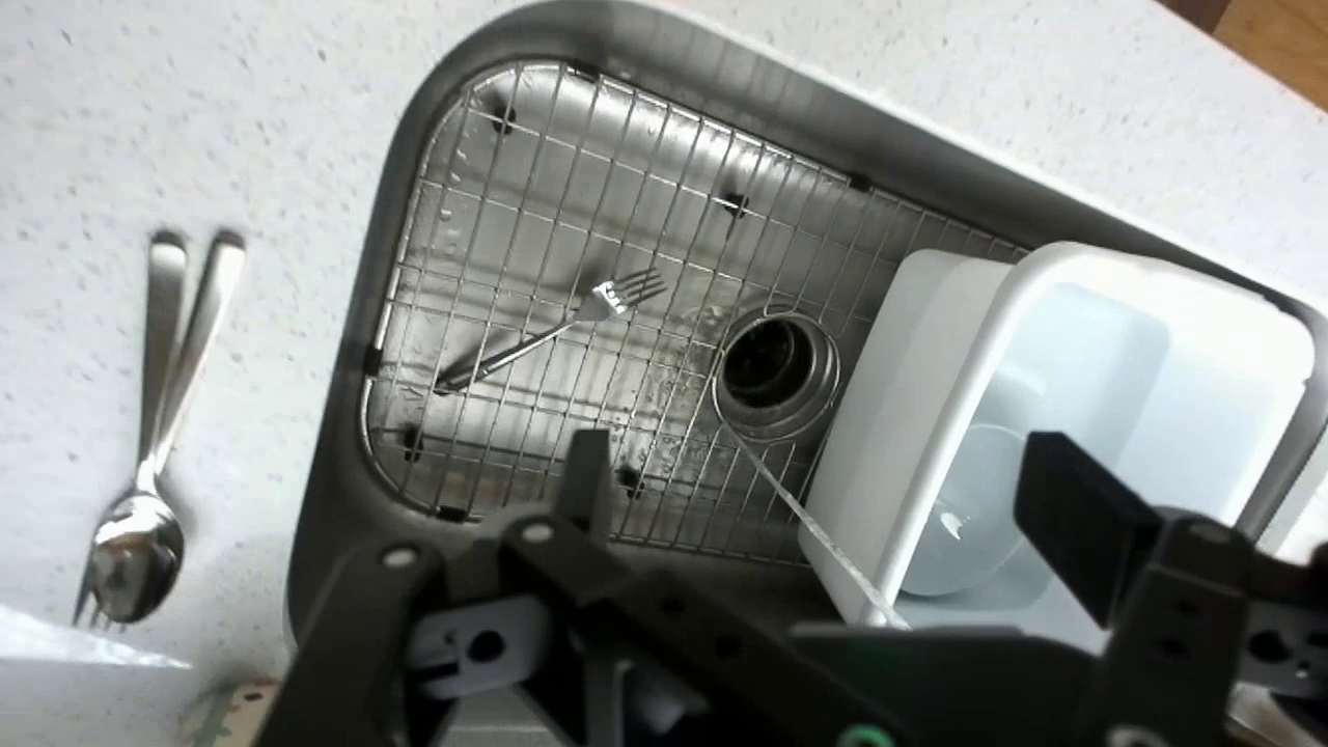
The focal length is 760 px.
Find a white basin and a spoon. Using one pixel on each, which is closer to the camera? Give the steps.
White basin: pixel (903, 364), depth ≈ 59.7 cm
Spoon: pixel (138, 555), depth ≈ 31.0 cm
Compare the depths: 31.0 < 59.7
Answer: spoon
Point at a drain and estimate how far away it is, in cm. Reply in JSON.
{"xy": [773, 367], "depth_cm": 70.9}
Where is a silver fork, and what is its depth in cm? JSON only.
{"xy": [607, 299], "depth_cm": 57.0}
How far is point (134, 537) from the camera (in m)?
0.310
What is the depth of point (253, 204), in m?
0.296
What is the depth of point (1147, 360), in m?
0.671
